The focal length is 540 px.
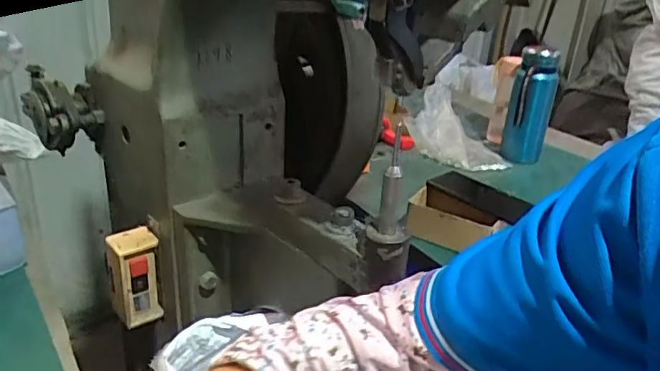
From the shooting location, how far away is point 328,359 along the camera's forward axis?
1.038 feet

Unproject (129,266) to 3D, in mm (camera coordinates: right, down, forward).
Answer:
(-216, 88, 576)

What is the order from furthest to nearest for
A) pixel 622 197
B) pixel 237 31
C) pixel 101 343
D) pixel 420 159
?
pixel 101 343 > pixel 420 159 > pixel 237 31 > pixel 622 197

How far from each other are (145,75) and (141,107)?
0.107 feet

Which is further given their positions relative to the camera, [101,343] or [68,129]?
[101,343]

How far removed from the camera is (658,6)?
40.59 inches

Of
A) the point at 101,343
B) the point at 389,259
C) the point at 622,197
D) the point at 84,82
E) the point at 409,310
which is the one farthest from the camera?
the point at 101,343

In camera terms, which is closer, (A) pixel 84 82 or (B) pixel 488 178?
(A) pixel 84 82

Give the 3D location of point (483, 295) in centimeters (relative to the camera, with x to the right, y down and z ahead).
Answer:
(7.7, 5.5, 26.9)

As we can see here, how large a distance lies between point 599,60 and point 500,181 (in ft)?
2.524

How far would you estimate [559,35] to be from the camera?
4.950 ft

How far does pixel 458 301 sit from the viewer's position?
27.8 centimetres

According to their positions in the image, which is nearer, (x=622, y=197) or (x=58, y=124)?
(x=622, y=197)

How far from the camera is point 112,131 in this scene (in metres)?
0.597

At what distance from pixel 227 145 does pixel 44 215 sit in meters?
0.881

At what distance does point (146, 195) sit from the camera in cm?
58.4

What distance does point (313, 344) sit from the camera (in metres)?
0.319

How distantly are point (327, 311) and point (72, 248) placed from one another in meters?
1.204

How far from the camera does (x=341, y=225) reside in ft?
1.569

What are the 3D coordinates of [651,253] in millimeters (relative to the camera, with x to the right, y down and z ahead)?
(124, 26, 207)

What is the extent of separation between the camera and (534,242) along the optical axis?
0.250 meters

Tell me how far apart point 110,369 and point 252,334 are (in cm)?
133.5

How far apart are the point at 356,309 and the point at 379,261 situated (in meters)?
0.102
